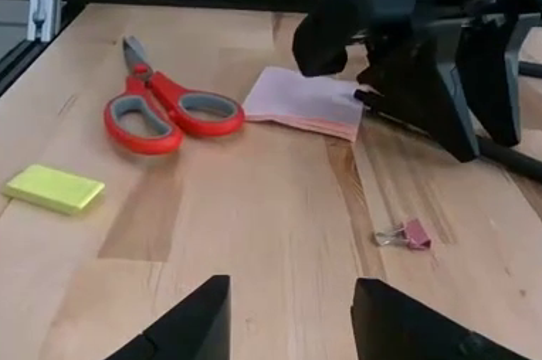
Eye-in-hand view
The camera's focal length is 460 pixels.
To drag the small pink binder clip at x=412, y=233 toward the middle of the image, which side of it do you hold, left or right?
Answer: left
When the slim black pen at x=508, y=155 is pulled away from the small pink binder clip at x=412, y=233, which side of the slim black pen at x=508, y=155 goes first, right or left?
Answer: right
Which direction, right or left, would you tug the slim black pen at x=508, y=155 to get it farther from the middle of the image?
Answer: right
